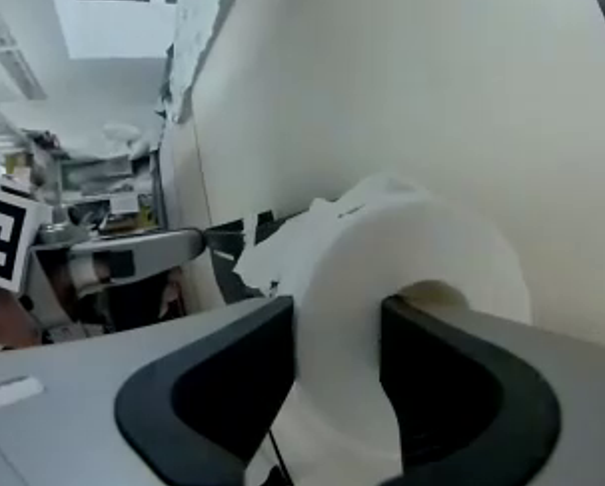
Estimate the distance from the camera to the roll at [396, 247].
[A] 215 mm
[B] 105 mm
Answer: B
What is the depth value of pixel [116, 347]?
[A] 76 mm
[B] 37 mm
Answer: A
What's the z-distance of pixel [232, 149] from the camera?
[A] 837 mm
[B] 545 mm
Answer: B
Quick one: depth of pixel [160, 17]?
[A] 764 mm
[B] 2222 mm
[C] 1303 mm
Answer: B
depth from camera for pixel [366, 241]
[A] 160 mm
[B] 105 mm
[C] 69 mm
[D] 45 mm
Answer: B
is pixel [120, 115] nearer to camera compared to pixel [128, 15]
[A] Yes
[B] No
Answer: B
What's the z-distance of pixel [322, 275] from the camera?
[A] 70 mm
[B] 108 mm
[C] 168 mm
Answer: B
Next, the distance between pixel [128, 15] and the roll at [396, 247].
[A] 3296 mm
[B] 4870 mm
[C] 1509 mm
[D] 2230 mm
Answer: A
